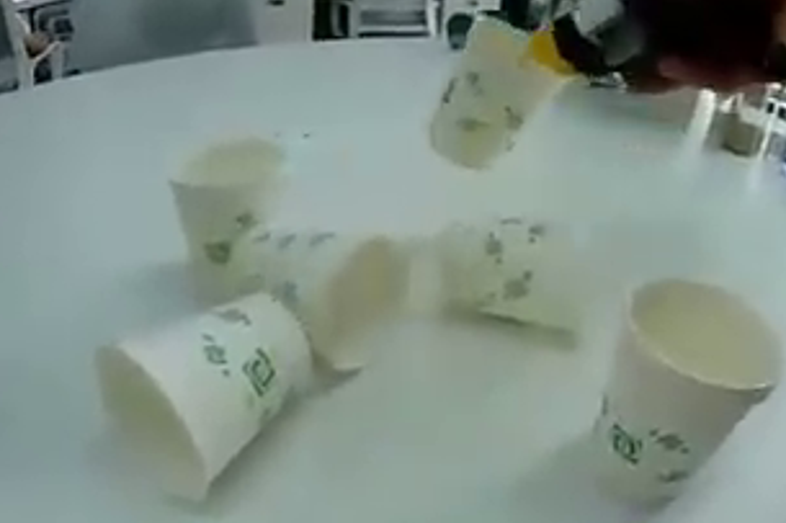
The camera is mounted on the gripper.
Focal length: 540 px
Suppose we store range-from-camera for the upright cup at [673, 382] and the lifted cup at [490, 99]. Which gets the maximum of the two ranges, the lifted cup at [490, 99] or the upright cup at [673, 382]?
The lifted cup
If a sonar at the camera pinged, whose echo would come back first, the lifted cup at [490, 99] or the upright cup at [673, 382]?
The upright cup
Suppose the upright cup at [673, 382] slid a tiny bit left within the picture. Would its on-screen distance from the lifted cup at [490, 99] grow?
No
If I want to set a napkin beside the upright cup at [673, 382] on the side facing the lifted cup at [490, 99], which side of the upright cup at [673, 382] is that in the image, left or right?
Left
